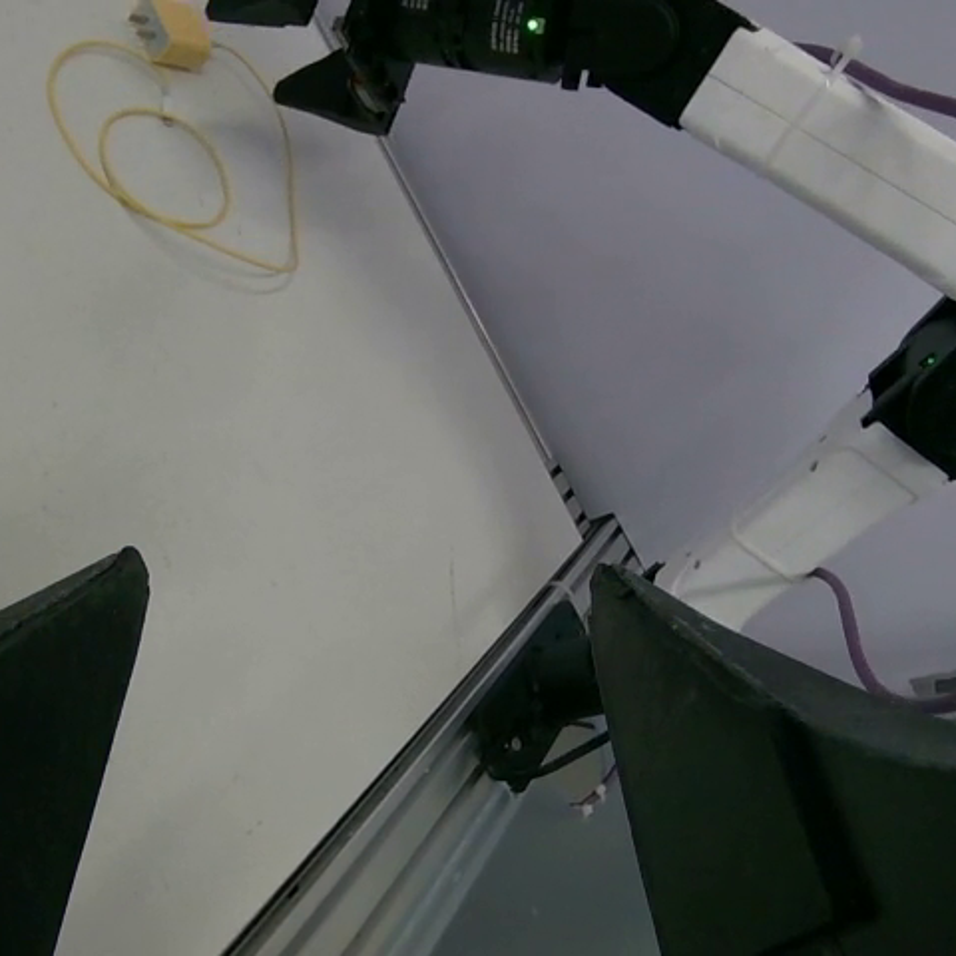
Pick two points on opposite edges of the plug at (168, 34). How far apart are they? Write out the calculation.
True size: about 5.2 cm
Opposite edges: (136, 34), (208, 34)
Size in the image = 208 - 136 = 72 px
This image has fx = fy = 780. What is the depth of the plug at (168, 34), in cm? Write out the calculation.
Depth = focal length * true size / size in the image = 780 * 5.2 / 72 = 56.3 cm
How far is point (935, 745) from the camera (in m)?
0.066
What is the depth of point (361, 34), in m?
0.447
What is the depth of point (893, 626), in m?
0.762
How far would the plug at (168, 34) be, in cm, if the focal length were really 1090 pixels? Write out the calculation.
Depth = focal length * true size / size in the image = 1090 * 5.2 / 72 = 78.7 cm
